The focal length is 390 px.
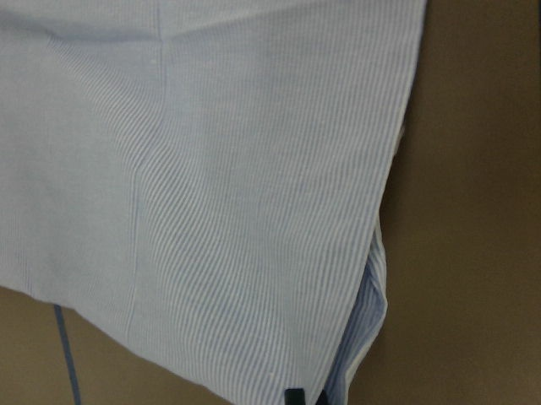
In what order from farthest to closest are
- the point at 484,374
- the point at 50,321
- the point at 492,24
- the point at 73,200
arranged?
the point at 50,321, the point at 73,200, the point at 484,374, the point at 492,24

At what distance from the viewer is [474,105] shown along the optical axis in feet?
0.65

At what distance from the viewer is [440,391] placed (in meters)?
0.23

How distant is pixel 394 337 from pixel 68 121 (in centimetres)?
27.2

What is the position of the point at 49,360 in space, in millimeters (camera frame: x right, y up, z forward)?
(-208, -149, 364)

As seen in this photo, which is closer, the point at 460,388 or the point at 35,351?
the point at 460,388

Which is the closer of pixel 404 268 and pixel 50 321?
pixel 404 268

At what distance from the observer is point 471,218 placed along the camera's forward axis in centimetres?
20.9

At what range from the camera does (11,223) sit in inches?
13.44

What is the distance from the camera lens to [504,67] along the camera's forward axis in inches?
7.51

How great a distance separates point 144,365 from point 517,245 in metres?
0.27

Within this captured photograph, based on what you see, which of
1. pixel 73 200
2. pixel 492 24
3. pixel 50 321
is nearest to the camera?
pixel 492 24

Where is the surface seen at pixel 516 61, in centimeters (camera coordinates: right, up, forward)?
(11.8, 6.8, 18.8)

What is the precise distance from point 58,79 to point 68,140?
4.4 cm

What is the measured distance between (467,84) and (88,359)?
1.153 ft

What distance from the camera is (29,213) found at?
1.089 ft

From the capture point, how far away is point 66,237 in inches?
12.51

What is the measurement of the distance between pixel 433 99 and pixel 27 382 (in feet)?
1.46

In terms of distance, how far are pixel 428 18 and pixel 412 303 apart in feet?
0.51

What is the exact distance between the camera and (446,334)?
0.23 metres

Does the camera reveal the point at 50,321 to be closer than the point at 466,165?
No

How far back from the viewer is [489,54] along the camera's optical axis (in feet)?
0.63

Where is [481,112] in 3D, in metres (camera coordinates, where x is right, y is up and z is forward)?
(0.106, 0.045, 0.198)
